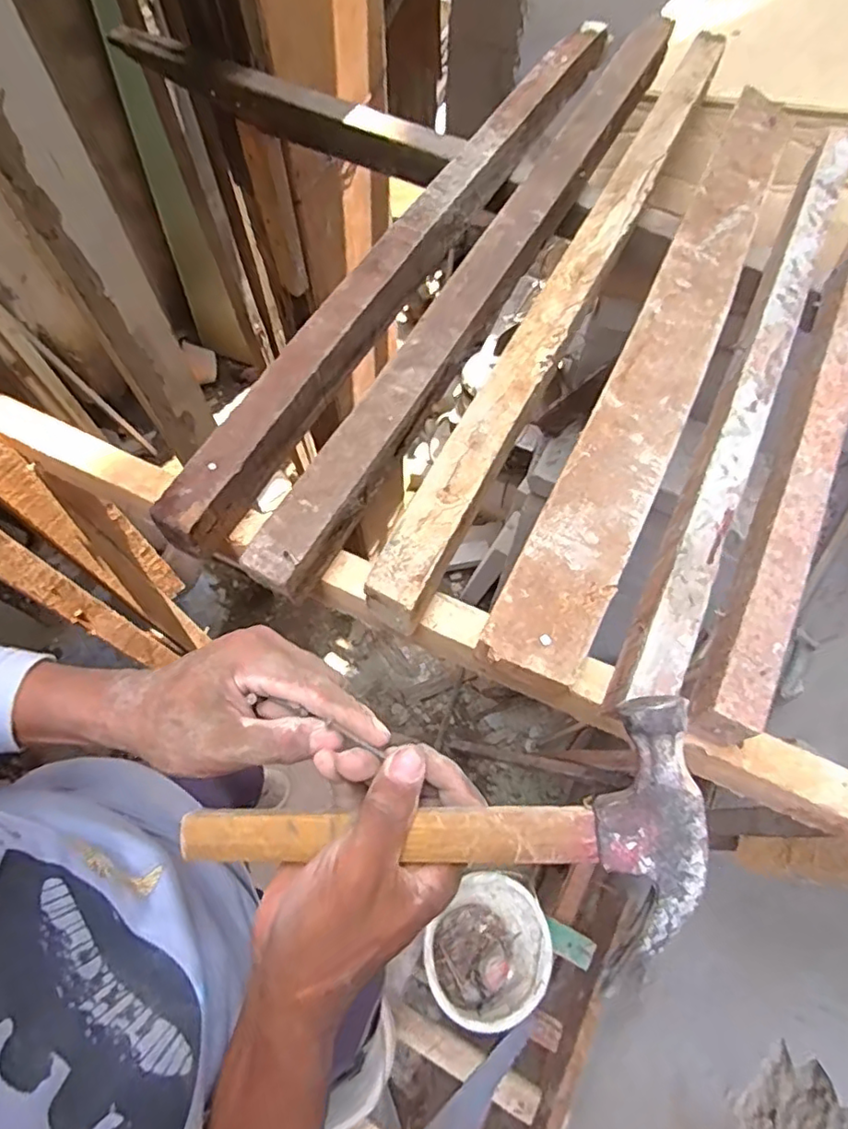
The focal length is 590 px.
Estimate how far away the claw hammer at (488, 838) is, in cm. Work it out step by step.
Edges: (181, 855), (686, 725)
Actual size across the view ≈ 25.8 cm
Size in pixels = √((686 - 181)² + (855 - 725)²) = 521 px
Depth = focal length × actual size / size in pixels = 590 × 25.8 / 521 = 29.2 cm
